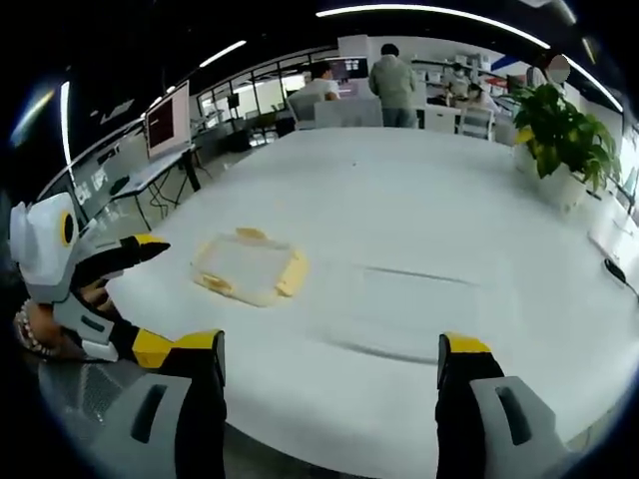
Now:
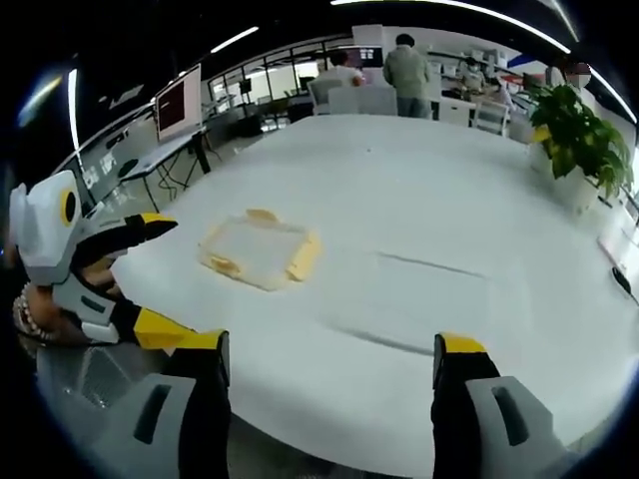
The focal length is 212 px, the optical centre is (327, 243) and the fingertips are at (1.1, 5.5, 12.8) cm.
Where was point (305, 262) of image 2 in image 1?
[294, 278]
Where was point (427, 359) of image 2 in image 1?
[421, 367]
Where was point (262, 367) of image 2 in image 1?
[258, 382]
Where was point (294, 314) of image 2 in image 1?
[285, 329]
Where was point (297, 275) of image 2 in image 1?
[286, 291]
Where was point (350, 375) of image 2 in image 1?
[345, 387]
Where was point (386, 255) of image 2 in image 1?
[373, 268]
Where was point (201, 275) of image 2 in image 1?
[194, 293]
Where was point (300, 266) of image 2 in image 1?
[289, 283]
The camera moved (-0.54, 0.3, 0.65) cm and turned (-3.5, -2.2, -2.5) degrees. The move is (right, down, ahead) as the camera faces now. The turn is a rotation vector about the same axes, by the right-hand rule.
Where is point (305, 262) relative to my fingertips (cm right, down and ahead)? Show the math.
In image 1: (294, 278)
Lens distortion: small
Without the rotation = (294, 278) rotated by (3.5, 2.2, 2.5) degrees = (301, 263)
Shift in x = 301 − 305 = -4 px, too small to triangulate
Depth ≈ 25.8 cm
Right of the camera = (x − centre x) × depth / focal length = (305 − 327) × 25.8 / 212 = -2.7 cm
Down from the camera = (y − centre y) × depth / focal length = (262 − 243) × 25.8 / 212 = 2.3 cm
Offset = (right, down, depth) − fingertips = (-2.7, 2.3, 25.8) − (1.1, 5.5, 12.8) = (-3.8, -3.2, 13.0) cm
Between the fingers? no
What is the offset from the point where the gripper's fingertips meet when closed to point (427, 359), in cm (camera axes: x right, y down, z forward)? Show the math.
In image 1: (421, 367)
Lens distortion: too large to triangulate
Depth ≈ 15.9 cm
Right of the camera ≈ 9.3 cm
Down from the camera ≈ 10.8 cm
Offset = (right, down, depth) − fingertips = (9.3, 10.8, 15.9) − (1.1, 5.5, 12.8) = (8.2, 5.3, 3.1) cm
Between the fingers? no
